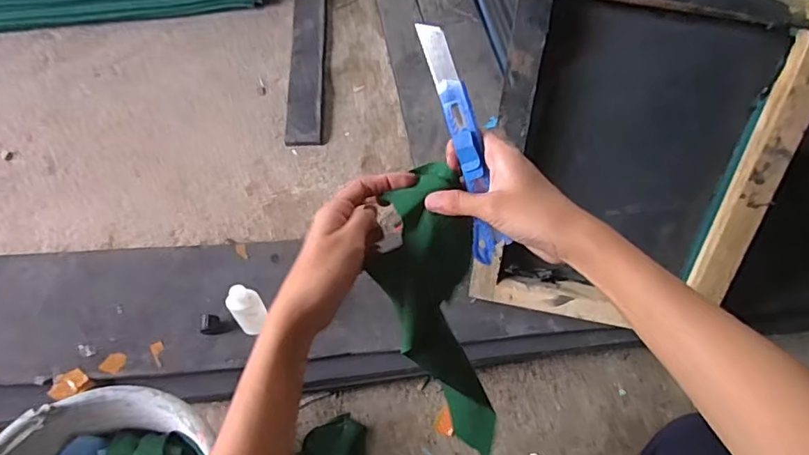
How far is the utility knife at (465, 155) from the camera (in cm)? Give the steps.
Edges: (429, 25), (491, 264)
Real span parallel to the image plane ≈ 17.8 cm
Span in pixels = √((491 - 429)² + (264 - 25)²) = 247 px
Focal length ≈ 540 px
Depth = focal length · real span / span in pixels = 540 · 17.8 / 247 = 38.9 cm
